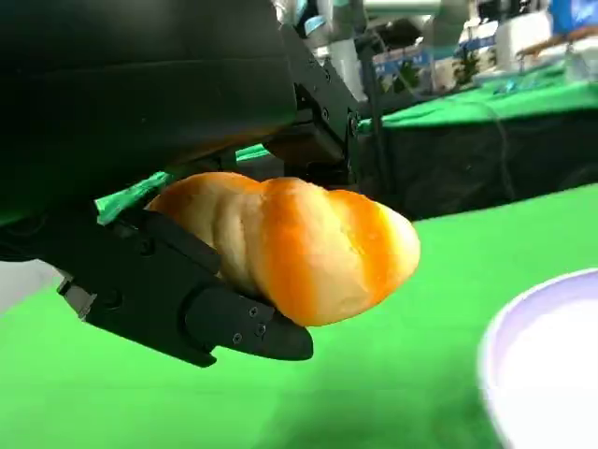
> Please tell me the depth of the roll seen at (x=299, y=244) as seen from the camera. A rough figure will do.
Maybe 106 mm.
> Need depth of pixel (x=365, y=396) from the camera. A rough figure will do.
The camera is 201 mm from pixel (x=365, y=396).
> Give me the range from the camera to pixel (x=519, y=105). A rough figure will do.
That's 680 mm.
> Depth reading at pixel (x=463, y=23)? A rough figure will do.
It's about 1274 mm away.
